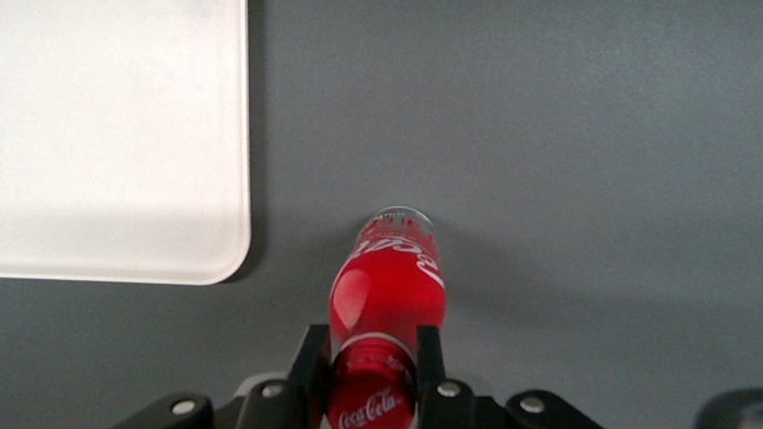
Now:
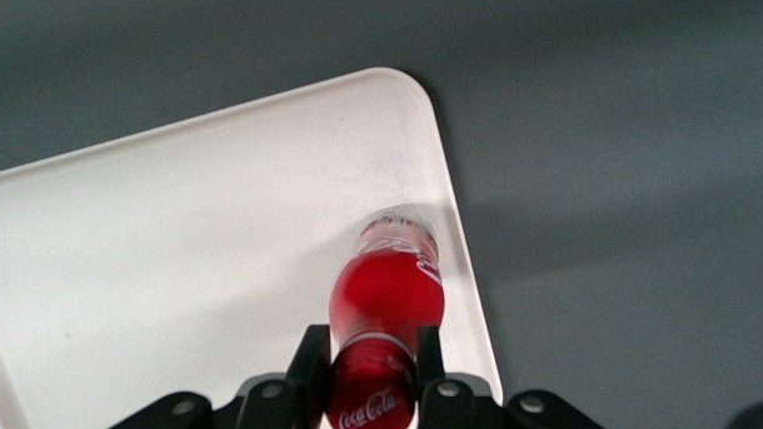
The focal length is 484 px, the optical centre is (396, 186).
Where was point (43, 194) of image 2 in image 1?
out of view
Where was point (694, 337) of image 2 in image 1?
[461, 239]
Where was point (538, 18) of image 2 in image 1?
out of view
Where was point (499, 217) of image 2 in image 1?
[293, 55]
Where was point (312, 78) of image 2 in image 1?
out of view
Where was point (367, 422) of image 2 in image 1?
moved
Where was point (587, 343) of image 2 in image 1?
[352, 217]
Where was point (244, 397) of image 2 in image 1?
on the gripper
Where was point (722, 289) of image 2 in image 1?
[499, 195]
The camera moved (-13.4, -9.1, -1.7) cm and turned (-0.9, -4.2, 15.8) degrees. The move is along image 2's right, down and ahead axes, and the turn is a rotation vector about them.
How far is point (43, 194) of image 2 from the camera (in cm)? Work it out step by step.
Match in image 1: out of view, so can't triangulate
Depth by eye ≈ 34.4 cm
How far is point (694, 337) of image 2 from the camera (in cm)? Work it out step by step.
Match in image 1: (461, 239)
Lens distortion: small
With the camera's turn undone = (461, 239) rotated by (0.9, 4.2, -15.8) degrees = (508, 207)
Parallax in x = 508 − 694 = -186 px
Pixels from centre = 508 − 396 = 112 px
Depth = (focal length × move right − pixels from centre × move ahead) / parallax = (484 × (-13.4) − 112 × (-1.7)) / (-186) = (-6485.6 − (-190.4)) / (-186) = -6295.2 / (-186) = 33.8 cm
